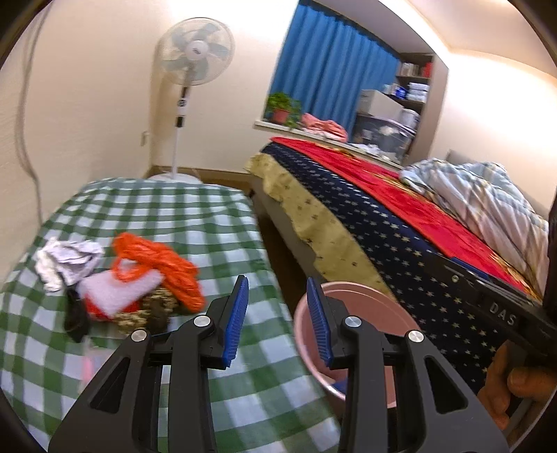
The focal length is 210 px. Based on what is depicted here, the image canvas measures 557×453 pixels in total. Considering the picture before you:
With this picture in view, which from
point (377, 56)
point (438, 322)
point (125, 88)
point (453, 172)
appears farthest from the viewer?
point (377, 56)

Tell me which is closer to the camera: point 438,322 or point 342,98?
point 438,322

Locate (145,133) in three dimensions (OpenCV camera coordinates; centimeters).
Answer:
(-80.4, -56.7, 101.9)

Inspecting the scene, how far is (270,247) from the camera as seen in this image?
1055 mm

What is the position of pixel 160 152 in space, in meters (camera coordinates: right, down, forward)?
(-0.857, -0.541, 1.313)

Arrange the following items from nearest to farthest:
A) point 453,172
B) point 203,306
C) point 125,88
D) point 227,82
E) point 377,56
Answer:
point 203,306 < point 125,88 < point 453,172 < point 227,82 < point 377,56

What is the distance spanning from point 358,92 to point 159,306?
2811 mm

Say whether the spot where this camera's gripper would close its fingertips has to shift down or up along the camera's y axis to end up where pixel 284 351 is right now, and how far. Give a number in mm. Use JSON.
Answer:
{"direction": "down", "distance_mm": 104}

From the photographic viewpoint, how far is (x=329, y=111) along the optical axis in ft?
7.11

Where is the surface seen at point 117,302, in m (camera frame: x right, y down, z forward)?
(-0.163, 0.076, 0.162)

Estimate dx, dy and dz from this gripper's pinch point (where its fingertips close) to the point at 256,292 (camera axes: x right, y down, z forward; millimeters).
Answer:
(-31, 54, 156)

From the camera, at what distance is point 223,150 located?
1487 mm

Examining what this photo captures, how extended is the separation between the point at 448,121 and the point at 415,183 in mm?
2163

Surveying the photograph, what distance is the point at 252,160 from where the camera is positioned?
1198mm

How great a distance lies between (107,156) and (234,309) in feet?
2.67

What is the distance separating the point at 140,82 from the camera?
2.247 feet

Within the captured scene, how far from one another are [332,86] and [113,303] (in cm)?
261.3

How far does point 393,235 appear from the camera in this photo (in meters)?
0.39

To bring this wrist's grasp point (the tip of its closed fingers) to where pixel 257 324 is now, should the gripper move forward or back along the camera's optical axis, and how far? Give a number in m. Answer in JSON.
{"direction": "forward", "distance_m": 0.111}

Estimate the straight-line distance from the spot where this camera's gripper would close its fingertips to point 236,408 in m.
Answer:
0.14

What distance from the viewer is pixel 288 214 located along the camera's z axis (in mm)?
810

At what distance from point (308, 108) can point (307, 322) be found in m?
2.33

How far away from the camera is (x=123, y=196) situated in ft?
1.37

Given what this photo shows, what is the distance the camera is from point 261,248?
38.1 centimetres

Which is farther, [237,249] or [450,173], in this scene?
[450,173]

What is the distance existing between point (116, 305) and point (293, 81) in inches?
94.52

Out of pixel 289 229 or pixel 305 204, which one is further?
pixel 289 229
